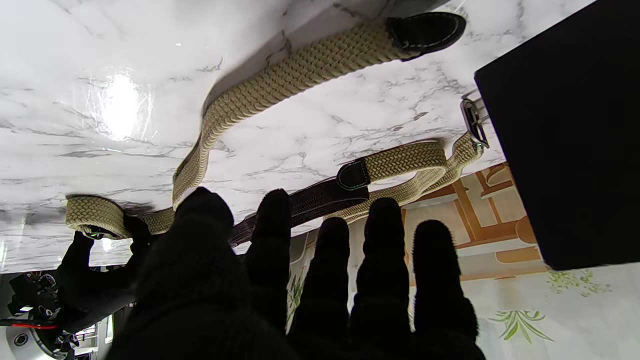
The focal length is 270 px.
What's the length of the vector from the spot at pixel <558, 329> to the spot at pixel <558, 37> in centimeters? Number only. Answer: 48.0
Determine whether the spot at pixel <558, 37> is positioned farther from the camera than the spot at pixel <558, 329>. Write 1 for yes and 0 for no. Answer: 0
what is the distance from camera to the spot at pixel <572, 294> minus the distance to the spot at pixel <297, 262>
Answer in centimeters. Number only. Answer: -55.0
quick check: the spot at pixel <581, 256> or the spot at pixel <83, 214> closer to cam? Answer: spot at pixel <581, 256>
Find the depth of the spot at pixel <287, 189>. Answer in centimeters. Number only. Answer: 39.8
